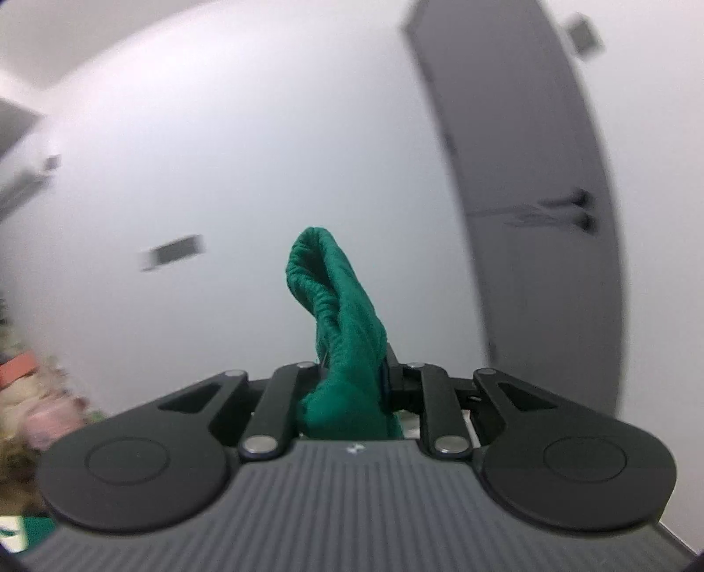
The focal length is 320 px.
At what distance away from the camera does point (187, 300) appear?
1.434m

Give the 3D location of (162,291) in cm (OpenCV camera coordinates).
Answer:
(-96.3, 7.5, 140.7)

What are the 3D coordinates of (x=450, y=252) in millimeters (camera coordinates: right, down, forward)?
(455, -115, 1590)

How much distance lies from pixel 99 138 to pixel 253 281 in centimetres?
122.2

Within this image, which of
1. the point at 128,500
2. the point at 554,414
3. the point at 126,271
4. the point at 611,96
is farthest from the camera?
the point at 126,271

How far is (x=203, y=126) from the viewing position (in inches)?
53.32

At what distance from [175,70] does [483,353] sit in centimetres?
227.4

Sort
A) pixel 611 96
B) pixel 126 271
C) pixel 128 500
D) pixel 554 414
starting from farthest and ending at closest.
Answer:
1. pixel 126 271
2. pixel 611 96
3. pixel 554 414
4. pixel 128 500

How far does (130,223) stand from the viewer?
1341mm

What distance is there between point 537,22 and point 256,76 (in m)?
1.280

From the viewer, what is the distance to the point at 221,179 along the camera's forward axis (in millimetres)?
1397

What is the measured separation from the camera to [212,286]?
1.445 meters

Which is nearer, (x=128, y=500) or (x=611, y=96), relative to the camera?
(x=128, y=500)

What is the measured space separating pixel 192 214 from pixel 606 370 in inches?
70.92

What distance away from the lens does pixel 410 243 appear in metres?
1.555

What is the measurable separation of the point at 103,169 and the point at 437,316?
193.5 cm

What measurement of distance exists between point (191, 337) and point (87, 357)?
75.1cm

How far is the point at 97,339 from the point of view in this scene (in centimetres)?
136.5

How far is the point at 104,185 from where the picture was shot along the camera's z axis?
4.231 feet

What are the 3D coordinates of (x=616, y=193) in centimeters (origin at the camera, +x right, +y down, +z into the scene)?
(73.5, -23.4, 70.4)

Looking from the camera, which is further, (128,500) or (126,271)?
(126,271)

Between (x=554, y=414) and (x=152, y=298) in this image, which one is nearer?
(x=554, y=414)

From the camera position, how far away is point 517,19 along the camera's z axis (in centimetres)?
78.5
